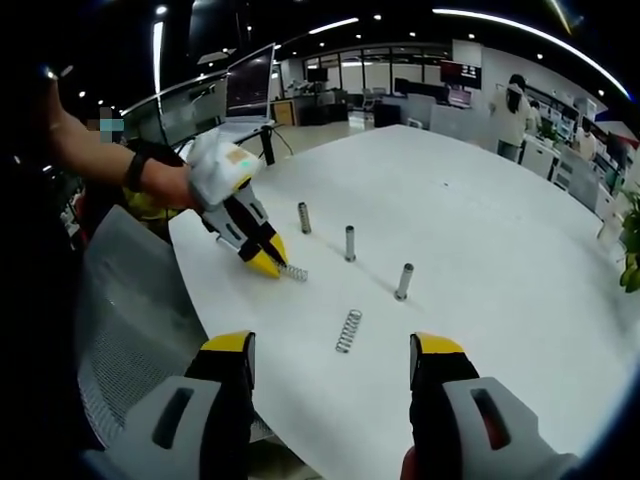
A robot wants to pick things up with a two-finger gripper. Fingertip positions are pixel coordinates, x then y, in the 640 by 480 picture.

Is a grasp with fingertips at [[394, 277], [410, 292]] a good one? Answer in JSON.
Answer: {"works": true}

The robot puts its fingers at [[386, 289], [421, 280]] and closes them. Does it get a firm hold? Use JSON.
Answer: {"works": true}

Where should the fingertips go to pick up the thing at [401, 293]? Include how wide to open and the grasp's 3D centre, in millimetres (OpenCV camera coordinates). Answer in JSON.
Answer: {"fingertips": [[391, 279], [417, 287]], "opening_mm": 34, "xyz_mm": [91, 47, 240]}

